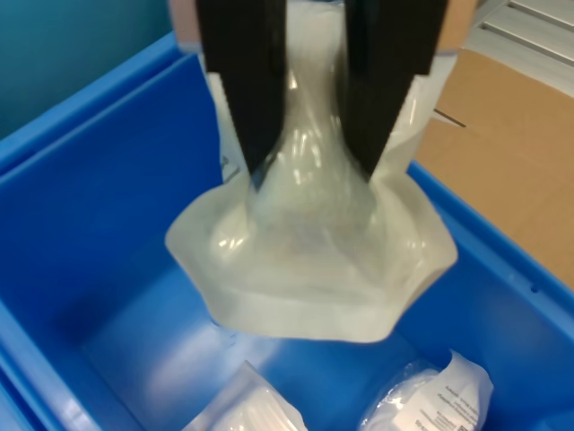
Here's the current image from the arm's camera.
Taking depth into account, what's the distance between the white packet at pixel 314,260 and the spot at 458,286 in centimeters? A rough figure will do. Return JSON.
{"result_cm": 12}
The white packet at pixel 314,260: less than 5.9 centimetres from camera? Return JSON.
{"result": false}
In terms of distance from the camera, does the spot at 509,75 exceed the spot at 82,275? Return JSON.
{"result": true}
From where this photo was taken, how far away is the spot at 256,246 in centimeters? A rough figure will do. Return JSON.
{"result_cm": 11}
